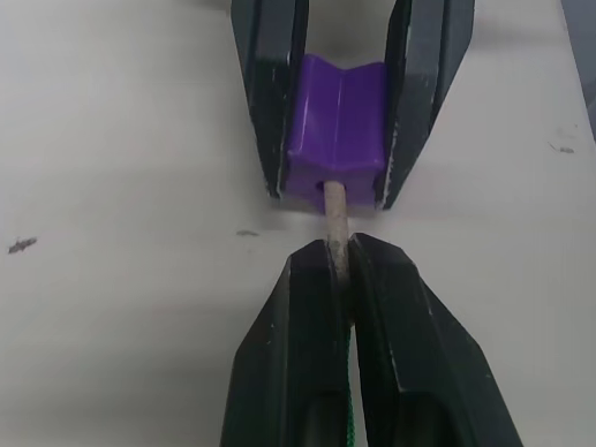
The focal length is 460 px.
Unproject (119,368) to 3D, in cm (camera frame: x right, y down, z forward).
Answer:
(-4.4, 3.5, 11.1)

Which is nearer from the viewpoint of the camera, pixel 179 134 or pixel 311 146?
pixel 311 146

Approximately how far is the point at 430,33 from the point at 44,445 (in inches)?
4.99

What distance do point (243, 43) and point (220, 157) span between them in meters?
0.04

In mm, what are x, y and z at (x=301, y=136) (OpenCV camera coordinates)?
(1, -19, 97)

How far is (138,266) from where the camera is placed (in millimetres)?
120

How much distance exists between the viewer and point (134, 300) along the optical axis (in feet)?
0.39

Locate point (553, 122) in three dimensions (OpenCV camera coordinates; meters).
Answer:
(0.080, -0.032, 0.140)

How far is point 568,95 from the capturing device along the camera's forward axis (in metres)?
0.14

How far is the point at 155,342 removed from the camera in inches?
4.47

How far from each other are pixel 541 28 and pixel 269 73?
11.4 centimetres

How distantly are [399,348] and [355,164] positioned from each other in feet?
0.15

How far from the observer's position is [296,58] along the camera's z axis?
100 millimetres

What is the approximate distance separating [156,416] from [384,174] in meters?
0.08

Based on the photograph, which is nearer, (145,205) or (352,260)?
(352,260)

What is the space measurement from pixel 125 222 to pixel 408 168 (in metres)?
0.08

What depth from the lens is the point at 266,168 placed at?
0.331ft

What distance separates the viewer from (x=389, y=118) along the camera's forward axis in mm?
97

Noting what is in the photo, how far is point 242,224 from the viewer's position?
12.5 cm

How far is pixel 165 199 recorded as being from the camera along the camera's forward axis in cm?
12.7
